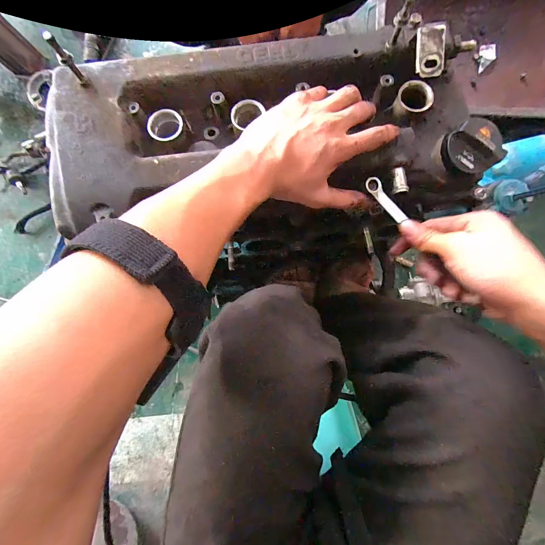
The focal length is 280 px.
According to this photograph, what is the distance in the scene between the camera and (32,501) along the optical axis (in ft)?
0.27

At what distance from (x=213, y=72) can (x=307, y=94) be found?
0.354 feet

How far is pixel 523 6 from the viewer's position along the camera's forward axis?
0.77 meters

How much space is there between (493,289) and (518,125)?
3.091ft

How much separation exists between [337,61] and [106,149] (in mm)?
250

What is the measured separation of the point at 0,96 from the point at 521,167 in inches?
60.00

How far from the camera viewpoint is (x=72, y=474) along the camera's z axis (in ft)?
0.30

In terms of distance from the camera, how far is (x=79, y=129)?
285mm

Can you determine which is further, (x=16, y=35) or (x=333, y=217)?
(x=16, y=35)

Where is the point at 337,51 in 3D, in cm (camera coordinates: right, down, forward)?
(6.5, -22.2, 28.6)

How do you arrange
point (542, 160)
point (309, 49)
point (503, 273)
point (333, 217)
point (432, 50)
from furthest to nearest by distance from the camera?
1. point (542, 160)
2. point (333, 217)
3. point (309, 49)
4. point (432, 50)
5. point (503, 273)

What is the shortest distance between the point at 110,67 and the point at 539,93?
1.14 meters

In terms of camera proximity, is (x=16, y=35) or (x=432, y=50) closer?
(x=432, y=50)

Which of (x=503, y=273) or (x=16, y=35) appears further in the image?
(x=16, y=35)

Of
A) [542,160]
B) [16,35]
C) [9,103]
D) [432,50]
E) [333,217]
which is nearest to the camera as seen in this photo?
[432,50]

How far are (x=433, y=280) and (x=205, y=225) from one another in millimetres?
208

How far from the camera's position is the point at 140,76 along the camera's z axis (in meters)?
0.29

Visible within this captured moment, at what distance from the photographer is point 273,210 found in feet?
1.24

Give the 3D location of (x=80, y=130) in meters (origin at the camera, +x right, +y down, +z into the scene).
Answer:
(-0.192, -0.143, 0.285)

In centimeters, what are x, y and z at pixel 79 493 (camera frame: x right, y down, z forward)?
(-6.5, 7.4, 9.5)

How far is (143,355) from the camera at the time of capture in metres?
0.12

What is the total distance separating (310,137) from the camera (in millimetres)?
241

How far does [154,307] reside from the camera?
0.13m
